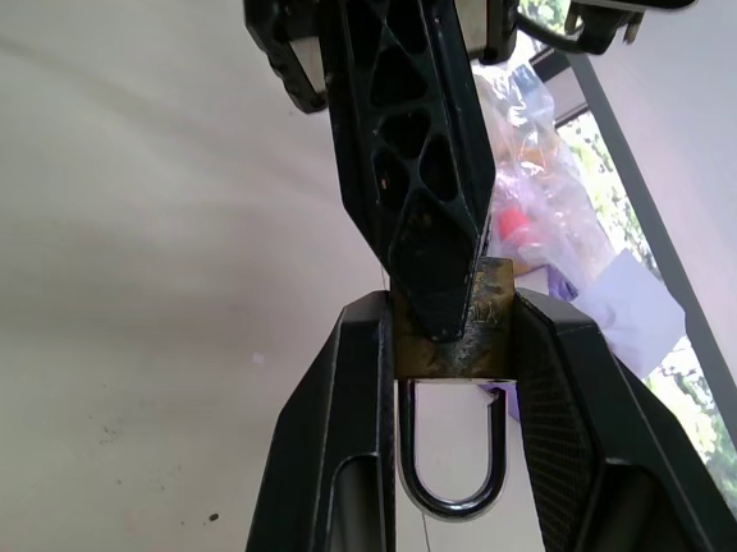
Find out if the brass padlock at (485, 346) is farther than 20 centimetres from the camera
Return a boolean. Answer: false
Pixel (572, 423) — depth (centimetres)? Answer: approximately 6.4 centimetres
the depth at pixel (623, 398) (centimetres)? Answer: approximately 6.4 centimetres
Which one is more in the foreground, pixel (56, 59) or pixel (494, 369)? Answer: pixel (494, 369)
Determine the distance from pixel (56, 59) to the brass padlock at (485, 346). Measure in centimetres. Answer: approximately 22.3 centimetres
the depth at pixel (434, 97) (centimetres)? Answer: approximately 8.4 centimetres
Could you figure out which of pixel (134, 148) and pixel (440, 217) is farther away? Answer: pixel (134, 148)
